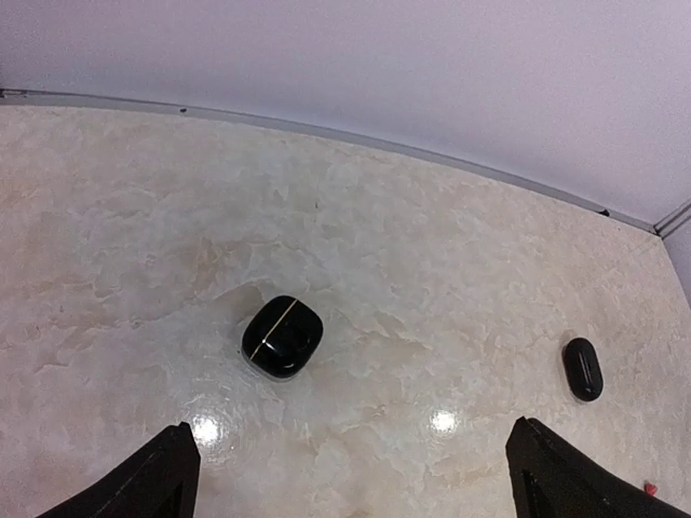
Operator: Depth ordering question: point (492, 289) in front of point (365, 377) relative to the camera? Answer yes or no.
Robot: No
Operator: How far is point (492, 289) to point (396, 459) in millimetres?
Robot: 189 mm
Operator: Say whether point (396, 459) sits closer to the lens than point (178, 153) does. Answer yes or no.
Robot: Yes
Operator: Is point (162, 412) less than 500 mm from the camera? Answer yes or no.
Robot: Yes
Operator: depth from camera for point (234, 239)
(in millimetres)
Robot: 289 mm
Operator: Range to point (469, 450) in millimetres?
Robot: 258 mm
